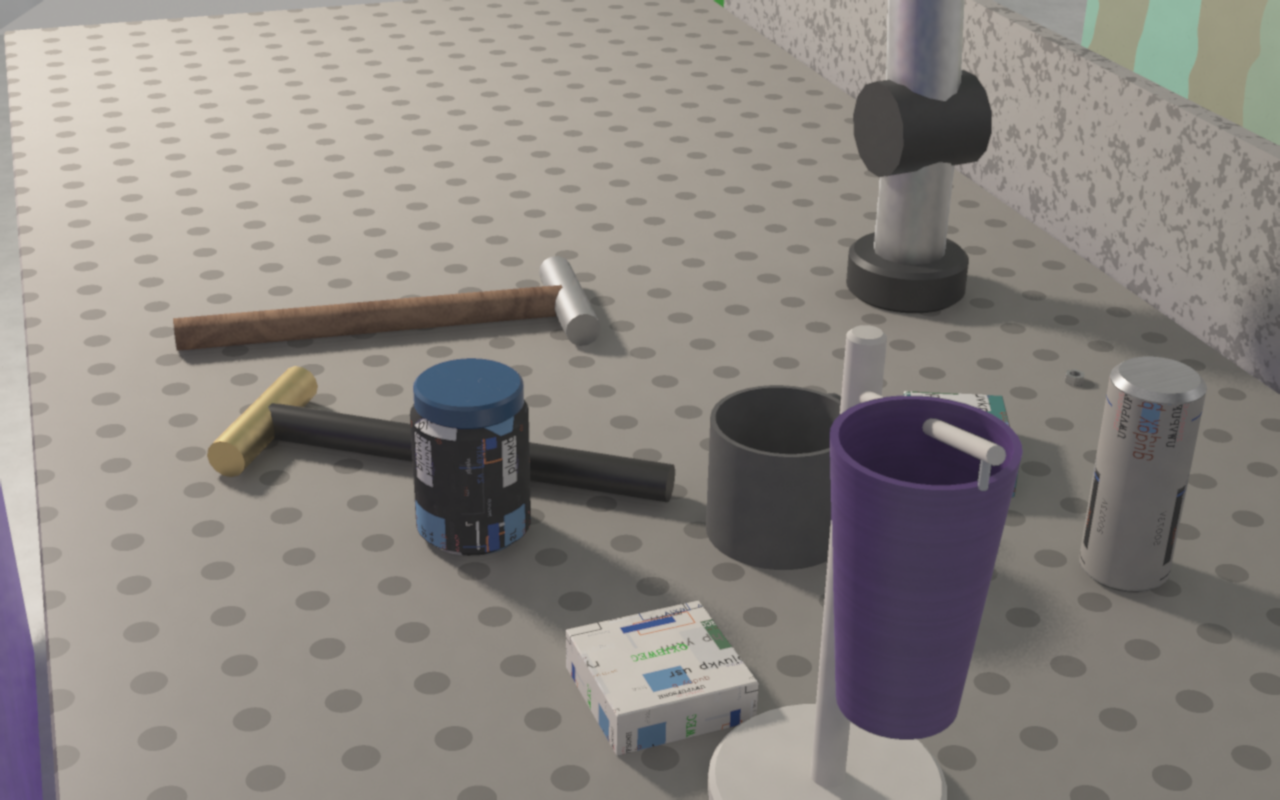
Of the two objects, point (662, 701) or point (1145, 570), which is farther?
point (1145, 570)

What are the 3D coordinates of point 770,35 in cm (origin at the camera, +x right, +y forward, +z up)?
(16.7, 213.9, 46.7)

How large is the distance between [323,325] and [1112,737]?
658 mm

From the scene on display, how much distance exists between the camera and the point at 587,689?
0.884 metres

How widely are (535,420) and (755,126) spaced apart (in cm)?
65.0

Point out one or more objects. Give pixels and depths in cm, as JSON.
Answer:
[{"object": "box", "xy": [660, 677], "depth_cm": 86.8}]

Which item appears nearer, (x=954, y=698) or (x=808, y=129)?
(x=954, y=698)

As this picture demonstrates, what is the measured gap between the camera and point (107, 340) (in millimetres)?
1260

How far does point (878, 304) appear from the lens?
52.11 inches

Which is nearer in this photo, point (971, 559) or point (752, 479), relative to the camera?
point (971, 559)

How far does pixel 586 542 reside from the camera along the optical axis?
102.7cm

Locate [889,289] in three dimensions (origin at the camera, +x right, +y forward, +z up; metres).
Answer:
(0.196, 1.313, 0.087)

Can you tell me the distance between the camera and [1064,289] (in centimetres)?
136.7

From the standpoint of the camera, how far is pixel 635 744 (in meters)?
0.855

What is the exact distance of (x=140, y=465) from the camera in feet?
3.609

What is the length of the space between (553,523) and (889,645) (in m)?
0.471

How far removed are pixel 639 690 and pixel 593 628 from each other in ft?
0.192

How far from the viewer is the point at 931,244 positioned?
1315mm
